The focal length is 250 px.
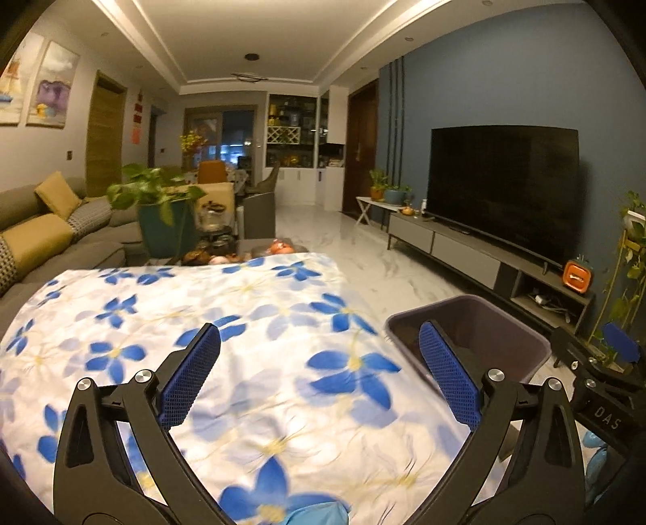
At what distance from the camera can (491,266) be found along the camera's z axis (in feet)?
3.92

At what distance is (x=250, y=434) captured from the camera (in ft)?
0.54

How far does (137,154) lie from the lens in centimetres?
275.4

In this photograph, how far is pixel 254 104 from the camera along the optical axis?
3934 mm

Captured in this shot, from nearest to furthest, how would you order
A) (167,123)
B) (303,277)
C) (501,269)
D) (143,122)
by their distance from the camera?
(303,277) < (501,269) < (143,122) < (167,123)

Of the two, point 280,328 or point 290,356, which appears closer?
point 290,356

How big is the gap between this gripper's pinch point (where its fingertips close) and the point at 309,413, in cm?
11.3

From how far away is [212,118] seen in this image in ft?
12.69

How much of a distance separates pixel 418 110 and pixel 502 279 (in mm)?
1941

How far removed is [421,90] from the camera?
1.99m

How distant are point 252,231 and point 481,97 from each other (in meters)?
2.23

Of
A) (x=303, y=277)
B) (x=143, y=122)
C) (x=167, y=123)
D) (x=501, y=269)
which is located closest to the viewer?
(x=303, y=277)

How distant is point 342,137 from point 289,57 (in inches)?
68.30

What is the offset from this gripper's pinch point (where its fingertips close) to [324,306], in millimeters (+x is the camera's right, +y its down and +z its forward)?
(5, 33, 214)

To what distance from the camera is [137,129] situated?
2555 mm

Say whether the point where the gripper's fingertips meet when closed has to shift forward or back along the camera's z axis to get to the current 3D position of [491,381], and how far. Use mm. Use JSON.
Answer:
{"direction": "back", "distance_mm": 73}

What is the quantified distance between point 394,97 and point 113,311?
3.25 meters

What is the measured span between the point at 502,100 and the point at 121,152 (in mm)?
4139

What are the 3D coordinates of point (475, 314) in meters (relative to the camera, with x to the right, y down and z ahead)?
(0.294, 0.107, 0.392)

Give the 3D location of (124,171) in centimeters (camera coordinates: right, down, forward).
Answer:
(-47.4, -20.9, 42.5)

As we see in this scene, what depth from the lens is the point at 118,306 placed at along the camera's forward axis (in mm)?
308

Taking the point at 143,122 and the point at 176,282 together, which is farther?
the point at 143,122

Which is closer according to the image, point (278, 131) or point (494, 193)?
point (494, 193)

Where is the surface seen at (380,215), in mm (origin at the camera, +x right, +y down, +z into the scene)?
(748, -545, 2997)

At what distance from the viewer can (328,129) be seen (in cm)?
390.4

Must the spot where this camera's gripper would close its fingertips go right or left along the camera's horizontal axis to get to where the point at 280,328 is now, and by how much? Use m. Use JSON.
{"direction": "left", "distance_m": 0.049}

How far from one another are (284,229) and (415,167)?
1.68 m
